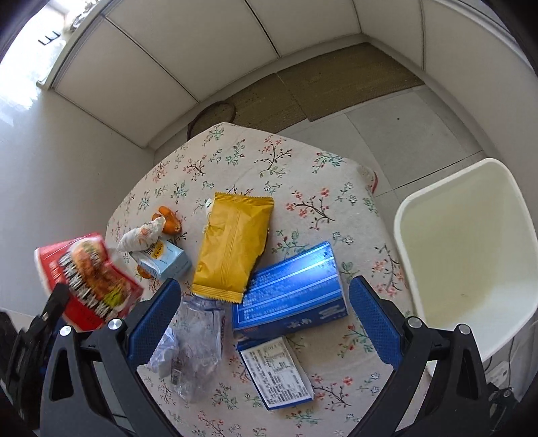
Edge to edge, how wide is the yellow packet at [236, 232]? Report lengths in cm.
Around 7 cm across.
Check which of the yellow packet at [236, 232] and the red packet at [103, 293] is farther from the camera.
The yellow packet, I'd say.
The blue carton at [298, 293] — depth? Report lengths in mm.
169 mm from the camera.
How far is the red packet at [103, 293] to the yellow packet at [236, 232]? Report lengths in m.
About 0.16 m apart.
